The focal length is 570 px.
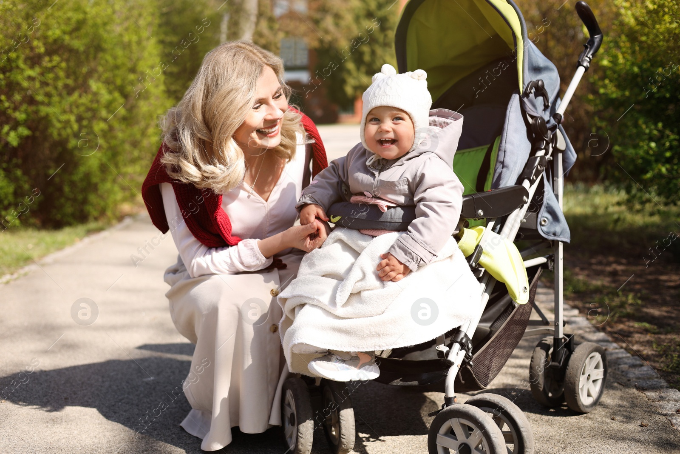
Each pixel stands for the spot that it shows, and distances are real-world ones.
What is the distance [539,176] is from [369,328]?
1.20 m

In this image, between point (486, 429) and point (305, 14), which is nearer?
point (486, 429)

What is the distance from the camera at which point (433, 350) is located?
7.64 ft

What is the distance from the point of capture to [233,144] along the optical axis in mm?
2754

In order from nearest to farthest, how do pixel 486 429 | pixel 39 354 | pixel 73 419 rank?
pixel 486 429 → pixel 73 419 → pixel 39 354

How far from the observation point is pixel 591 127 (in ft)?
23.4

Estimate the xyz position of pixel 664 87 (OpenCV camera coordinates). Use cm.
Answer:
(273, -117, 481)

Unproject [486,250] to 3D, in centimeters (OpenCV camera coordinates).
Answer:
(62, 10, 241)

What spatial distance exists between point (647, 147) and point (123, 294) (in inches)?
197

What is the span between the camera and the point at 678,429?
2.76m

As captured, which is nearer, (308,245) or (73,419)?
(308,245)

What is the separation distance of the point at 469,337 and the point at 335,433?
29.2 inches

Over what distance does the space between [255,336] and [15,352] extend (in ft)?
7.33

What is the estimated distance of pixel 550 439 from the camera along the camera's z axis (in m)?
2.71

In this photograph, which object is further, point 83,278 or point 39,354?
point 83,278

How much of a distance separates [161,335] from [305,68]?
33.3 metres

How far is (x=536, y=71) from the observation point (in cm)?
301

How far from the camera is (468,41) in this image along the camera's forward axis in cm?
321

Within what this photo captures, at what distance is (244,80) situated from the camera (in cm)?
271

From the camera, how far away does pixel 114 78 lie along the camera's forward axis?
7953mm

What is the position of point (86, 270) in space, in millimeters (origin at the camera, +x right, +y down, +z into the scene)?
(-2615, 447, 5891)

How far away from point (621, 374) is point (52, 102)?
6711 millimetres

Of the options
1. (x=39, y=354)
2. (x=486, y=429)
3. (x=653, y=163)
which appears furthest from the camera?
(x=653, y=163)
